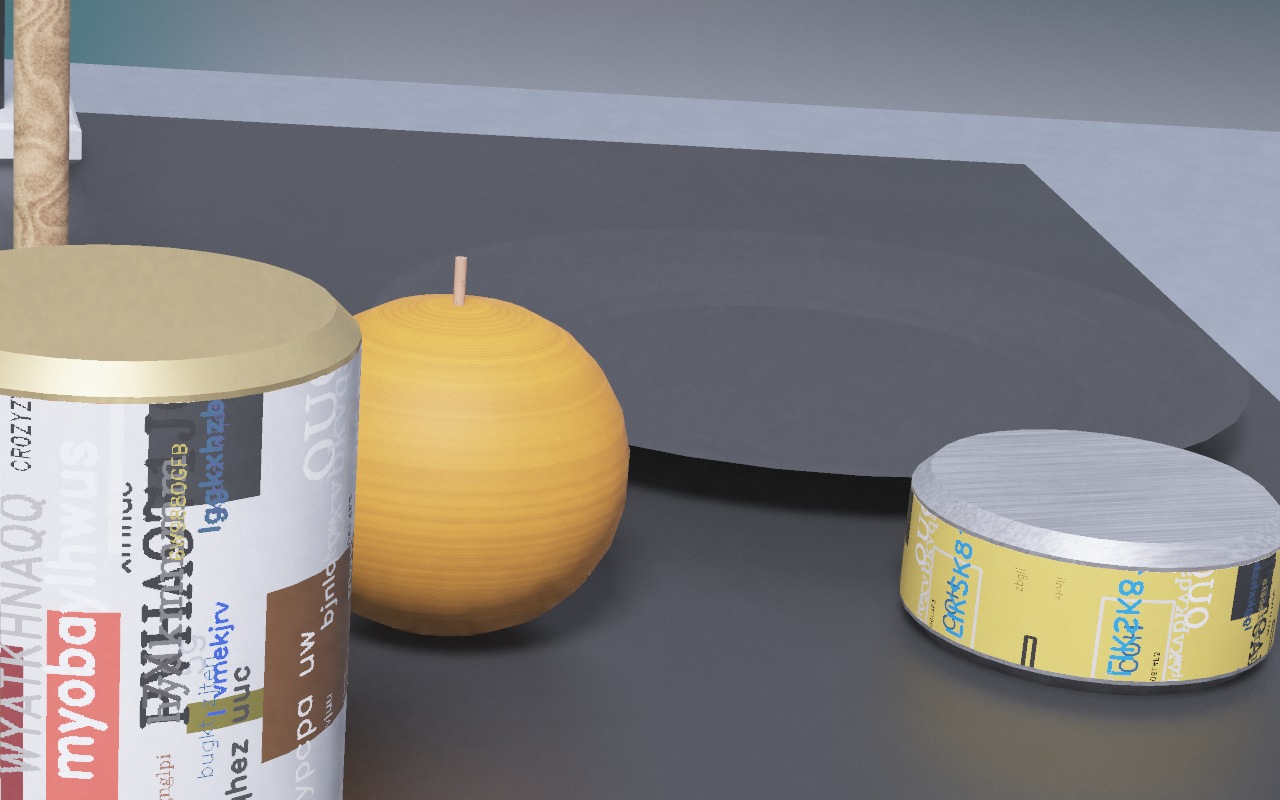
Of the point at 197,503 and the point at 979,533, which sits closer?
the point at 197,503

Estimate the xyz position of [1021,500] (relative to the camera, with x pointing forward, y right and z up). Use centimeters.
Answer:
(56.4, 8.4, -2.2)

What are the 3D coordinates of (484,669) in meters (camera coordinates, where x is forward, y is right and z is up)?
(0.542, -0.033, -0.057)

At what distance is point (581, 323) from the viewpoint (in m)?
0.79

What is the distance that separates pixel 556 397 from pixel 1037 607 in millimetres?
113

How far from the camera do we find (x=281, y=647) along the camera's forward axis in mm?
383

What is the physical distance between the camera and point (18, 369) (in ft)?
1.18

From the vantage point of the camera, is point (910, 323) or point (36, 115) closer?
point (36, 115)

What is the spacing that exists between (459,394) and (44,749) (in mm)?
166

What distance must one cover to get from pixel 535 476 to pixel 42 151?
5.35 inches

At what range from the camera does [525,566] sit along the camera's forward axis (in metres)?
0.53

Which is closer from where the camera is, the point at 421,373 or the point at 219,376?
the point at 219,376

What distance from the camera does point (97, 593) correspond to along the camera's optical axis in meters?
0.36

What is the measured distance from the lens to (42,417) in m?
0.36

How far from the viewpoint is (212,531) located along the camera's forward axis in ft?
1.21

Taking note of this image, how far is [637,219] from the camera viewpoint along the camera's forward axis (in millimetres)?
949

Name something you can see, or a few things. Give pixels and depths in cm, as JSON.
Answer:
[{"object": "can", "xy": [1092, 561], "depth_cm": 54.2}]

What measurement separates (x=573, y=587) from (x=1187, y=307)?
3297 millimetres
